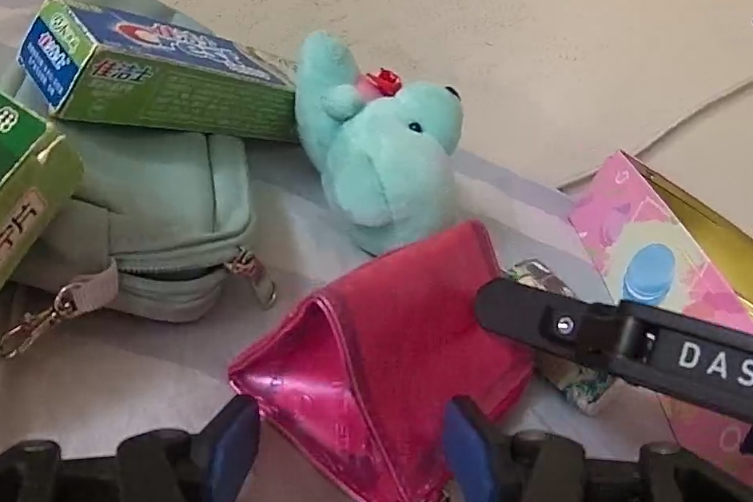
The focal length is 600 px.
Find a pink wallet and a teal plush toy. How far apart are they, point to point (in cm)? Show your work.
Pink wallet: pixel (358, 374), depth ≈ 14.1 cm
Teal plush toy: pixel (380, 143), depth ≈ 23.7 cm
Difference in the image plane ≈ 7.7 cm
Depth difference = 23.7 - 14.1 = 9.6 cm
Distance = √(difference in the image plane² + depth difference²) = √(7.7² + 9.6²) = 12.3 cm
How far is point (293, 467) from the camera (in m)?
0.164
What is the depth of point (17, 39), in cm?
28.0
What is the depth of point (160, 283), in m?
0.166
